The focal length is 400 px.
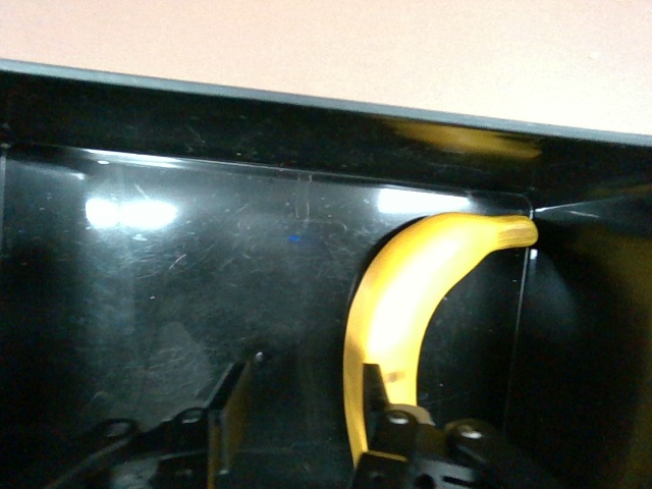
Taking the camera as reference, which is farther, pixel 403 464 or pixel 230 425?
pixel 230 425

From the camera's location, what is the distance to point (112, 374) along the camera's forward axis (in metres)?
0.223

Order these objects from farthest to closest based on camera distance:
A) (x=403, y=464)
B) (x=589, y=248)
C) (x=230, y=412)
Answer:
1. (x=589, y=248)
2. (x=230, y=412)
3. (x=403, y=464)

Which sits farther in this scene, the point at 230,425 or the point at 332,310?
the point at 332,310

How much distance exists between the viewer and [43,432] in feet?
0.729

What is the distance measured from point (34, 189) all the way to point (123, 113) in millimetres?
107

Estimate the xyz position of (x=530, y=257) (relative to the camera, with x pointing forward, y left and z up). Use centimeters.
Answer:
(23.3, -11.9, -0.5)

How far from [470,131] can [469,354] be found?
0.482ft

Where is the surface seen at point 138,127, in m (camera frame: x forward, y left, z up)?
(0.168, 0.082, 0.052)

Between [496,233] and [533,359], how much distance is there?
78 millimetres

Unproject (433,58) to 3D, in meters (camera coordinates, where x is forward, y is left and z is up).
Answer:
(0.223, -0.059, 0.108)

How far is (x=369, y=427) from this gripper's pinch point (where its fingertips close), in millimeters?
45

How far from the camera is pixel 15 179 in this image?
0.212m

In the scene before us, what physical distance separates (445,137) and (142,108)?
0.111 meters

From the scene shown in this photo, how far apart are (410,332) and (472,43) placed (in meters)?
0.167

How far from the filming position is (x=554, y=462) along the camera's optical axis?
202 millimetres

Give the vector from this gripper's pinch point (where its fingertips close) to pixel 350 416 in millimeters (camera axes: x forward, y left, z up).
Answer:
(38, -21, -24)

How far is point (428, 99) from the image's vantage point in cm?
22.4

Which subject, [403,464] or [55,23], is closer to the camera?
[403,464]

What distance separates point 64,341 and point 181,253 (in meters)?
0.083

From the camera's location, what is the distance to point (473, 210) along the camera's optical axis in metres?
0.229

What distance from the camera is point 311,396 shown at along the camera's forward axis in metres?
0.231

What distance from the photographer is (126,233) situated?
0.218 metres

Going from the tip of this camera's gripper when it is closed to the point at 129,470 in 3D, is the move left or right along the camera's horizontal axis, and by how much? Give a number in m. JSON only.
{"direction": "left", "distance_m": 0.042}

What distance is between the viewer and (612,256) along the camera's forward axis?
181mm

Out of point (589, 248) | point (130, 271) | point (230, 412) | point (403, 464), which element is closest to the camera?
point (403, 464)

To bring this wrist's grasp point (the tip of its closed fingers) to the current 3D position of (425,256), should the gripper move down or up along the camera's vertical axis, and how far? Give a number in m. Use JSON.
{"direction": "up", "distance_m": 0.059}
